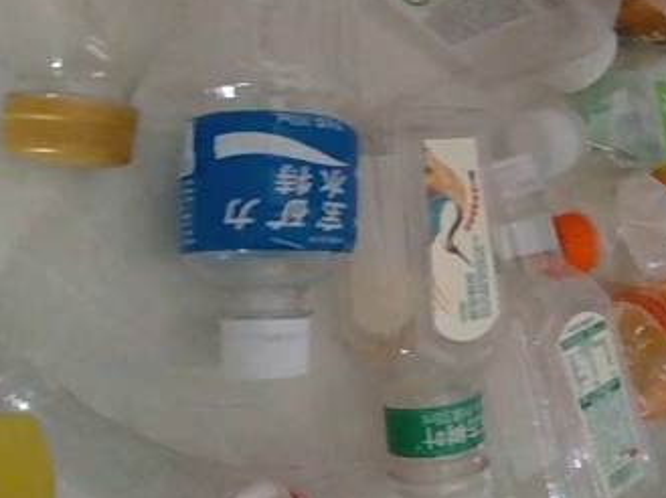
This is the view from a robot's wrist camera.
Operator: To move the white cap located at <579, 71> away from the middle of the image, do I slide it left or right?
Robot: right
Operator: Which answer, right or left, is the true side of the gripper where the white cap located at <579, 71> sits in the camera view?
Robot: right
